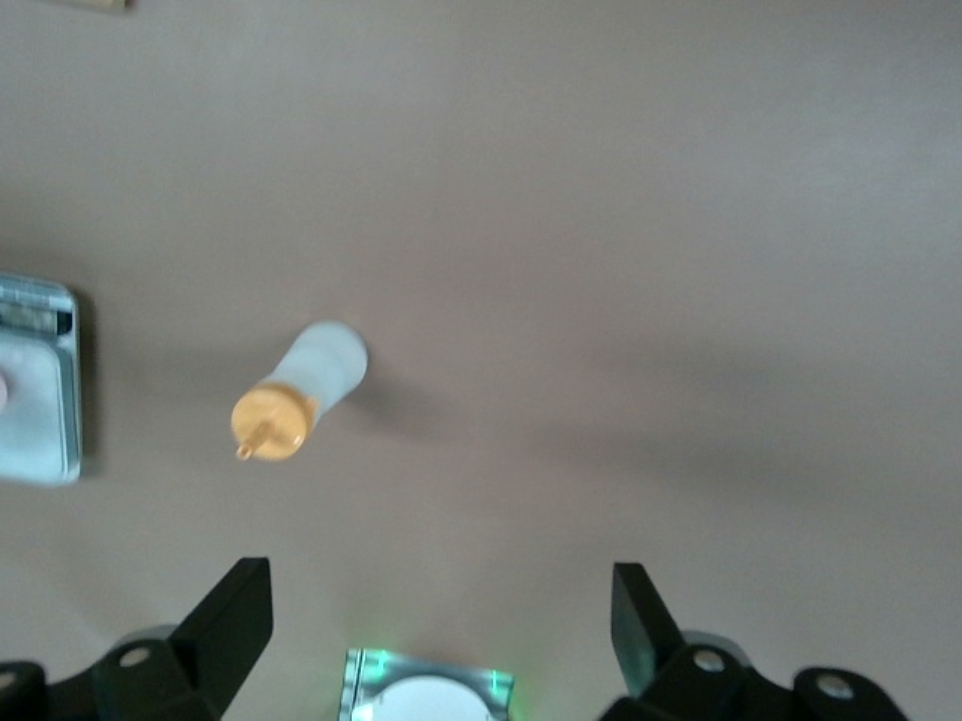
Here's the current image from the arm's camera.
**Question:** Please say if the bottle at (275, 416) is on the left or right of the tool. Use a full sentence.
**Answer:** The lateral correction needed for the bottle at (275, 416) is to the left.

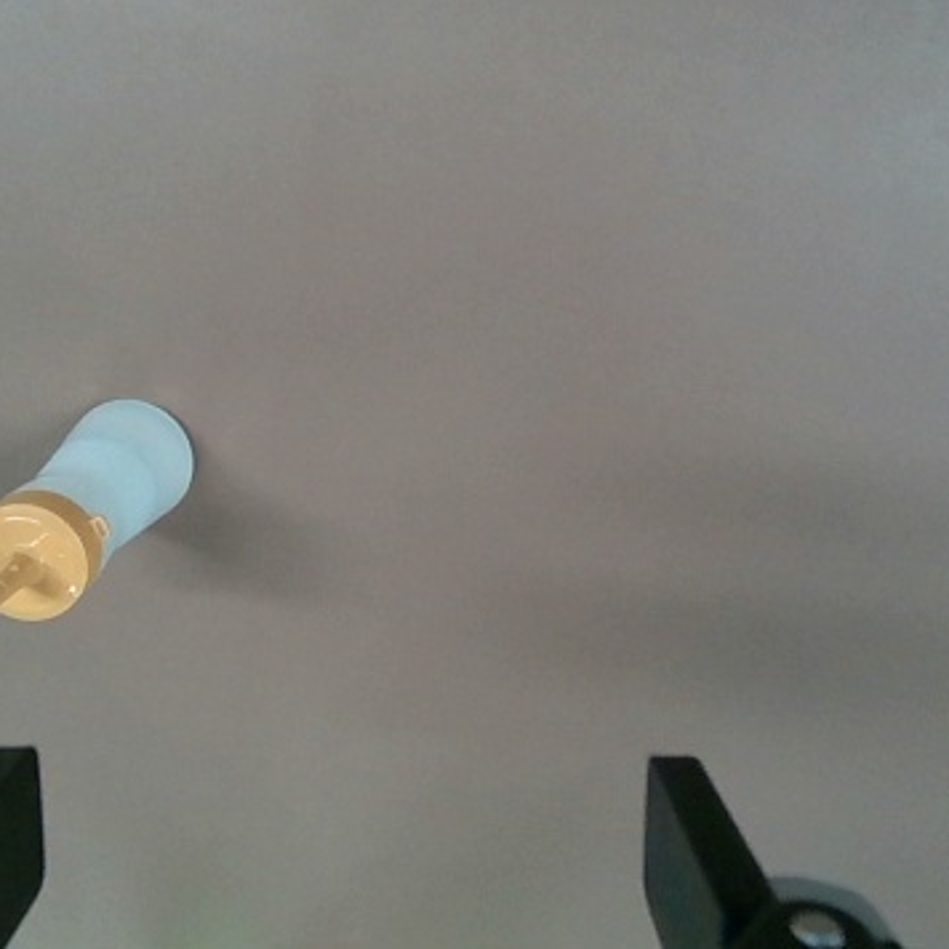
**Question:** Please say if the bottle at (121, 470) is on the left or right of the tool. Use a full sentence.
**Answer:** The lateral correction needed for the bottle at (121, 470) is to the left.

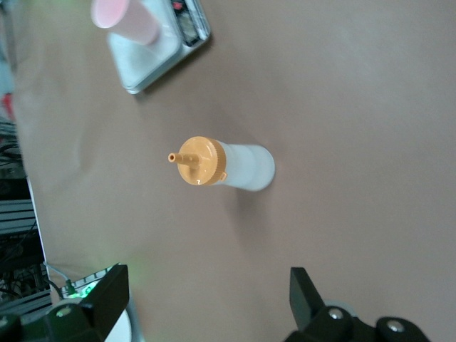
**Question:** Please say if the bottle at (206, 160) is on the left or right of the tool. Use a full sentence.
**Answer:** The lateral correction needed for the bottle at (206, 160) is to the left.

